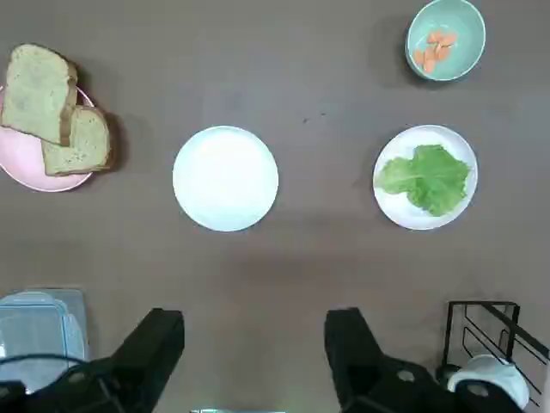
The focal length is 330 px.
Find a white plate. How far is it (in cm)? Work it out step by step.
Location: (407, 215)
Edge pixels: (425, 125), (425, 229)
Size in pixels = 229 - 125 = 104 px
True size: about 18.5 cm
Distance = focal length * true size / size in pixels = 330 * 18.5 / 104 = 58.7 cm
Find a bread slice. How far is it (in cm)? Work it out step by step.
Location: (40, 79)
Edge pixels: (33, 134), (48, 49)
Size in pixels = sqrt((48 - 33)^2 + (134 - 49)^2) = 86 px
True size: about 13.8 cm
Distance = focal length * true size / size in pixels = 330 * 13.8 / 86 = 53.0 cm
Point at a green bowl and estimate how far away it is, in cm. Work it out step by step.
Location: (457, 16)
Edge pixels: (406, 40), (485, 40)
Size in pixels = 485 - 406 = 79 px
True size: about 12.1 cm
Distance = focal length * true size / size in pixels = 330 * 12.1 / 79 = 50.5 cm
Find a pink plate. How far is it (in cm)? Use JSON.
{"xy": [21, 161], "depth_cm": 58.3}
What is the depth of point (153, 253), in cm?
62.8
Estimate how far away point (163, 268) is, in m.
0.63
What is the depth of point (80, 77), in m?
0.57
